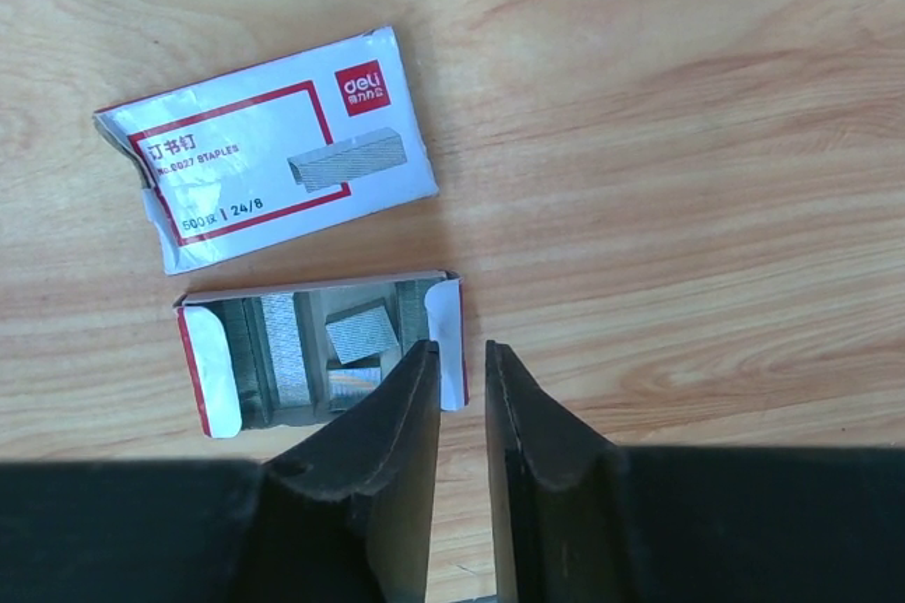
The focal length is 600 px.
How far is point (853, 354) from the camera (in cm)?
19.2
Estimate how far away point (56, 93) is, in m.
0.135
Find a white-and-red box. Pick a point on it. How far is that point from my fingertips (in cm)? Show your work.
Where the fingertips would meet: pixel (439, 361), depth ~ 14.9 cm
White-and-red box: pixel (274, 151), depth ~ 13.5 cm
Forward = object depth - fingertip depth = 13.5 - 14.9 = -1.4 cm
Right of the fingertips ~ -3.7 cm
Down from the fingertips ~ -4.9 cm
Total distance = sqrt(forward**2 + right**2 + down**2) = sqrt((-1.4)**2 + (-3.7)**2 + (-4.9)**2) = 6.3 cm
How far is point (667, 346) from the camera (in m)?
0.181
